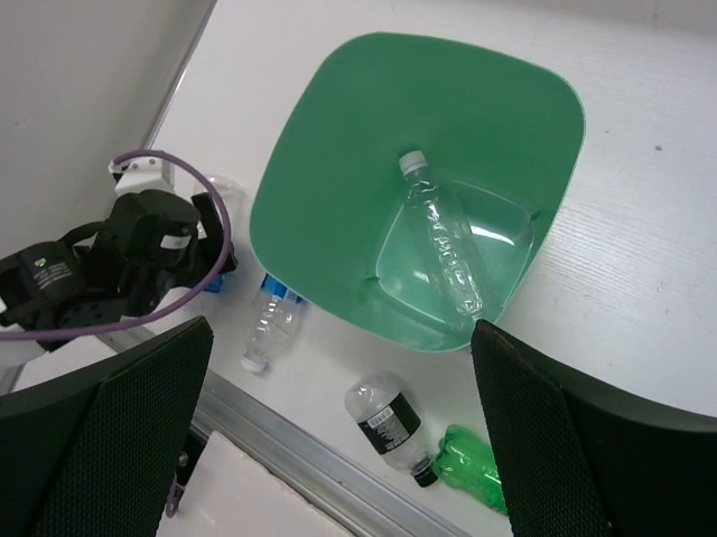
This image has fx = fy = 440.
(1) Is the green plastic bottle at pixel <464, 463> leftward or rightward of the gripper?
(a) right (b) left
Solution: (a) right
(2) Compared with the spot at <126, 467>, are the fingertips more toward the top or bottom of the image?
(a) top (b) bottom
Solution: (a) top
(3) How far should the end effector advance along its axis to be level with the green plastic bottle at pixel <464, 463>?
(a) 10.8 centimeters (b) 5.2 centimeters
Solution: (b) 5.2 centimeters
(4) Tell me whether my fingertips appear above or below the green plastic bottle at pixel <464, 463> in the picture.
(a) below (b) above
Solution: (b) above
